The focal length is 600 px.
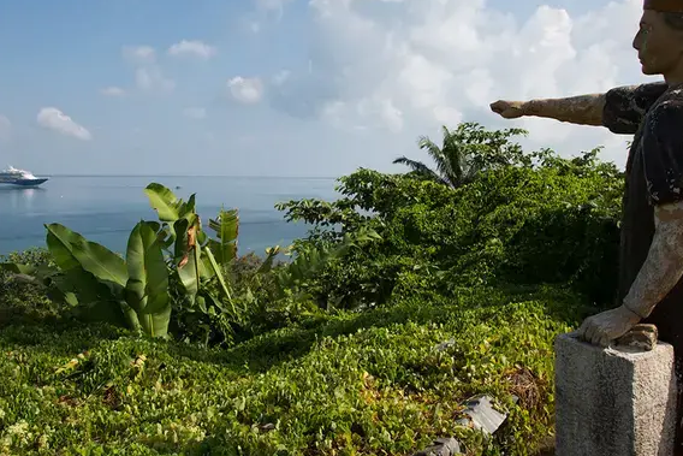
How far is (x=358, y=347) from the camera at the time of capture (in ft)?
13.6

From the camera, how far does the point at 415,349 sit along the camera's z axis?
156 inches

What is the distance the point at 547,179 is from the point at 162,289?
471cm

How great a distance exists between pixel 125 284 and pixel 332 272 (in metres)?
2.57

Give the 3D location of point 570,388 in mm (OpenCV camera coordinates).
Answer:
(758, 530, 2026)

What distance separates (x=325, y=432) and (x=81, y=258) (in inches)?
141

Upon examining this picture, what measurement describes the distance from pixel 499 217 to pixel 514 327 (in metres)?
2.67

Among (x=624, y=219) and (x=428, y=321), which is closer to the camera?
(x=624, y=219)

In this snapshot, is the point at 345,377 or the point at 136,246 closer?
the point at 345,377

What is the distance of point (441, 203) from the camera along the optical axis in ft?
25.9

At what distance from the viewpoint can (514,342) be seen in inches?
161

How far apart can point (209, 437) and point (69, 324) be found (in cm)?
360

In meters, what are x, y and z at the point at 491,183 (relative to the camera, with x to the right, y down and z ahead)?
(1.92, -0.57, 7.78)

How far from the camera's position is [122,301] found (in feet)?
18.9

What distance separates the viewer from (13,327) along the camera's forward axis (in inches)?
217

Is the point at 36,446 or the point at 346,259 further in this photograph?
the point at 346,259

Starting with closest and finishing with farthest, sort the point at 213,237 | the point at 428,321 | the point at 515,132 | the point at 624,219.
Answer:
the point at 624,219 < the point at 428,321 < the point at 213,237 < the point at 515,132

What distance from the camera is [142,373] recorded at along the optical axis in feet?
13.6

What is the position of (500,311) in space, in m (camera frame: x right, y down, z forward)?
(1.25, 0.65, 4.80)

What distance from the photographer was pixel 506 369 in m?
3.66

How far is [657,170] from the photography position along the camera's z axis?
5.87 ft

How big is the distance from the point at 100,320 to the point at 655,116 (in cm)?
535

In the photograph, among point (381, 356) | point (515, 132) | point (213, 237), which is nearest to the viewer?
point (381, 356)
